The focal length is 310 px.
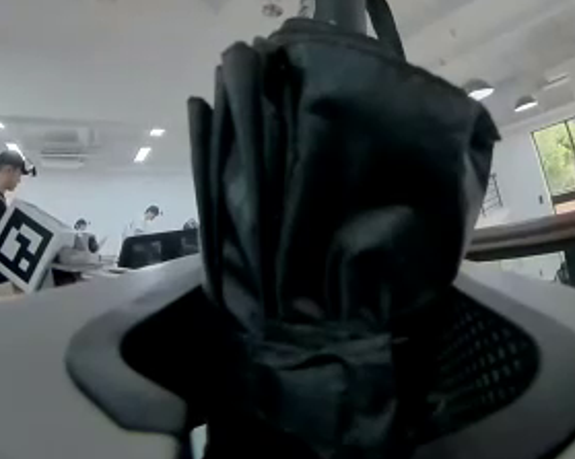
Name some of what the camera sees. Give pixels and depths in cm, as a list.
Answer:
- umbrella [334,186]: 7.8 cm

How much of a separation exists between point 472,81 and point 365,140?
4434 mm

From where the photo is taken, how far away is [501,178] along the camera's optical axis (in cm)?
633.7

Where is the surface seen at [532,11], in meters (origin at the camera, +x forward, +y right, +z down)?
(3.061, 3.862, -3.081)

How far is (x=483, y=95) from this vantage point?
332.4 cm

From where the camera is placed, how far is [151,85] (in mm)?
2740

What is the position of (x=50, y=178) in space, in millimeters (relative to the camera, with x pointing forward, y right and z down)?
(5429, -4573, -631)

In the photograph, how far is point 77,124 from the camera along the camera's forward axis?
242.5 cm

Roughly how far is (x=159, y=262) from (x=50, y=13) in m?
2.942

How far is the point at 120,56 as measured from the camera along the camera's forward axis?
8.353ft

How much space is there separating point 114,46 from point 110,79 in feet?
1.173

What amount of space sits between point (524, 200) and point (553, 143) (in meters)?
1.499

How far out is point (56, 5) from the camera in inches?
83.24

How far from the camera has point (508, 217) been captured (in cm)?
643.9

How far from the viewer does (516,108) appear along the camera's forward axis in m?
5.034
